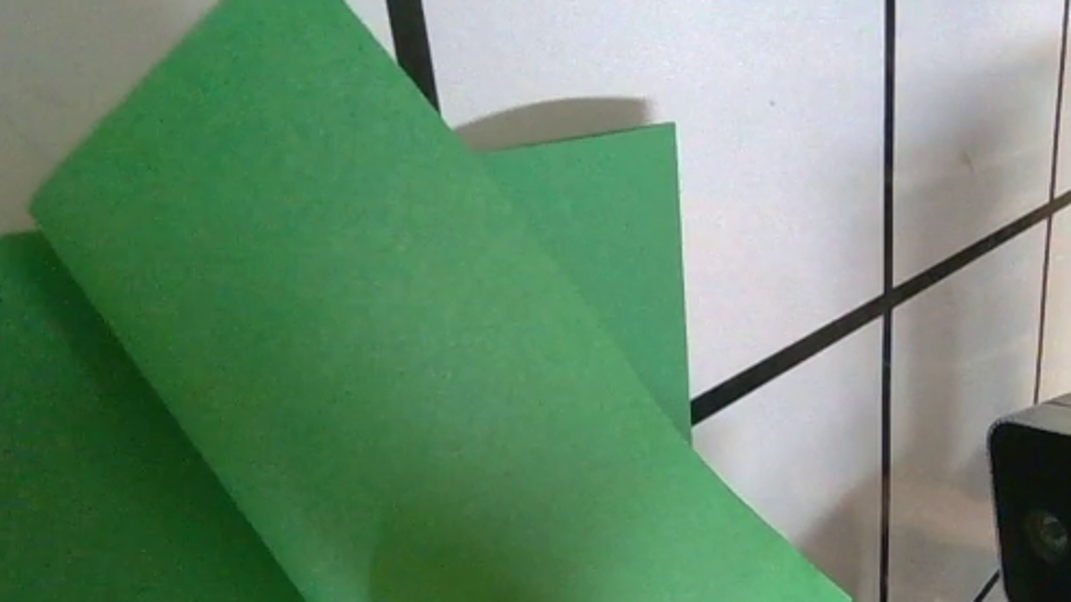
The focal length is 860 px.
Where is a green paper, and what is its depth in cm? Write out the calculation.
Position in the image: (413, 407)
Opposite edges: (290, 576), (597, 320)
Size in the image = √((597 - 290)² + (576 - 320)²) = 400 px
Actual size ≈ 3.7 cm
Depth = focal length · actual size / size in the image = 860 · 3.7 / 400 = 8.0 cm
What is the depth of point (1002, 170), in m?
0.196
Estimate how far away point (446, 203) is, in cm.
7.4
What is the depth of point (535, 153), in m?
0.090
